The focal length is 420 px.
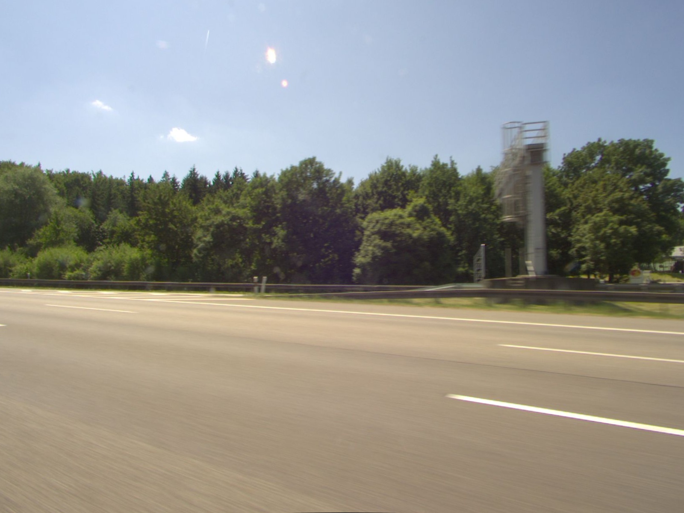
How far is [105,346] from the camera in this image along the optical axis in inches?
316

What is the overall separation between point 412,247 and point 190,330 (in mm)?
24733

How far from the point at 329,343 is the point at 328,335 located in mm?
1135

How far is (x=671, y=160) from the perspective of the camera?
54.3 metres

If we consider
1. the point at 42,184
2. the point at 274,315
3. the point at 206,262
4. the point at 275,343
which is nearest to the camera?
the point at 275,343

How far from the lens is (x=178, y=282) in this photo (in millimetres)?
34495

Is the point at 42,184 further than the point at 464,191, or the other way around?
the point at 42,184

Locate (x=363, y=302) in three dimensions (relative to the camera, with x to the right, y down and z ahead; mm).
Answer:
(911, 1918, 18022)

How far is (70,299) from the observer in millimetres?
20142

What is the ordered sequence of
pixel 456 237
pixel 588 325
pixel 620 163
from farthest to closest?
pixel 620 163 > pixel 456 237 > pixel 588 325

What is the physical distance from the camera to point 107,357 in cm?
706

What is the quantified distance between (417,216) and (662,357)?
1161 inches

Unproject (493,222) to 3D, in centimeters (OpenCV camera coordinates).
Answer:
(1517, -327, 4217)

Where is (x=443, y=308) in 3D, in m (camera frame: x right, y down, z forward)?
(3.88, 1.92, 16.02)

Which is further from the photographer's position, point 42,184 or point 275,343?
point 42,184

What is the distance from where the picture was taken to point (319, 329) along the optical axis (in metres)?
10.3

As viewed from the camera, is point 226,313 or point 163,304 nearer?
point 226,313

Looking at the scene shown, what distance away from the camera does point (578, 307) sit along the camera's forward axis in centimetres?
1639

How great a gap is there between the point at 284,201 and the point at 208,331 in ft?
91.1

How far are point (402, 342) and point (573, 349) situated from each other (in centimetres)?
316

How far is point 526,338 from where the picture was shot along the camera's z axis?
360 inches

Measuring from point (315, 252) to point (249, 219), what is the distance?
726 cm

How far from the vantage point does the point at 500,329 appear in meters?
10.6
